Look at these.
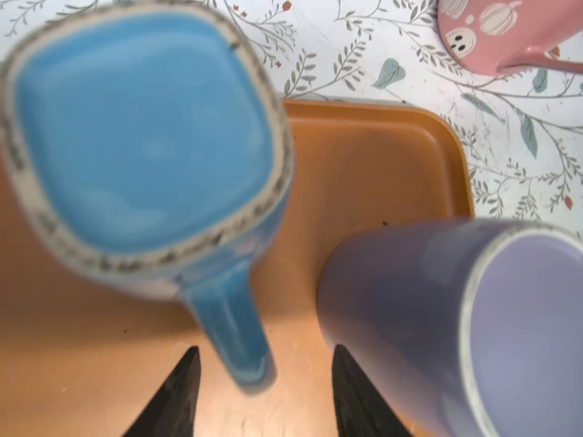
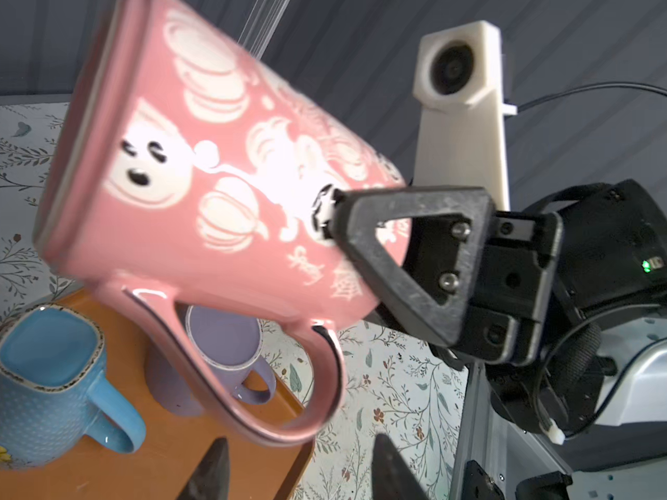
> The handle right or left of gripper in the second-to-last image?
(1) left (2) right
2
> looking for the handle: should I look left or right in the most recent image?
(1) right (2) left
2
